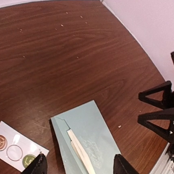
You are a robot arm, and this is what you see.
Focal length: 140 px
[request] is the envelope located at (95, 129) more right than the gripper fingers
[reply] yes
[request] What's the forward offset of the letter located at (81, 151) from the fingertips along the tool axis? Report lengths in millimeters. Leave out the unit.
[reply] 134
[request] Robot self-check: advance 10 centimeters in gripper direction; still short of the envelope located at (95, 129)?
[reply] yes
